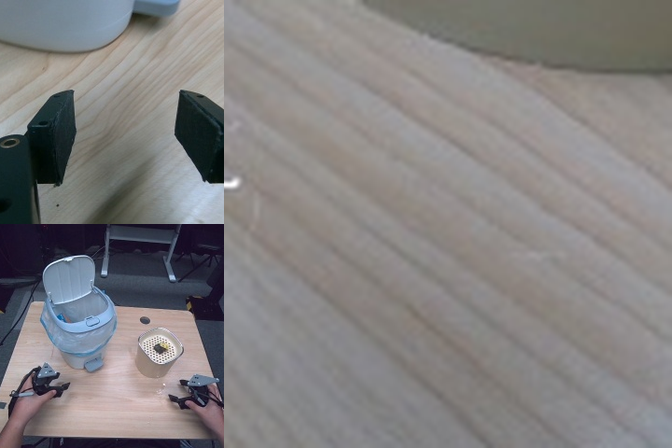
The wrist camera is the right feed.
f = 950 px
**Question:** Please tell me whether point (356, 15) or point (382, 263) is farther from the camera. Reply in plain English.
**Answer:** Point (356, 15) is the more distant one.

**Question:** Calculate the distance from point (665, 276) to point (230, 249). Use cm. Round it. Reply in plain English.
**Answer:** Estimated: 6 centimeters.

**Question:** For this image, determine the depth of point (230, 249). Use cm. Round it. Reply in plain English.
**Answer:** I'd say 12 centimeters.

